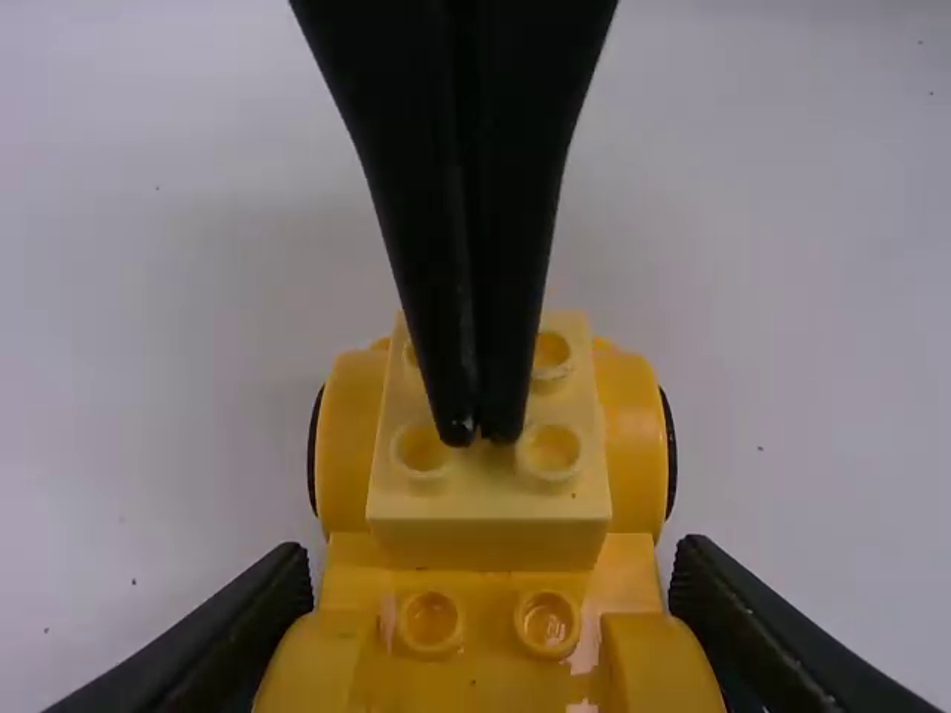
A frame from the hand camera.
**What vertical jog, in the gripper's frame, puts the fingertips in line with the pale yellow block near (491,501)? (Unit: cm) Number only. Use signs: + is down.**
-2.6

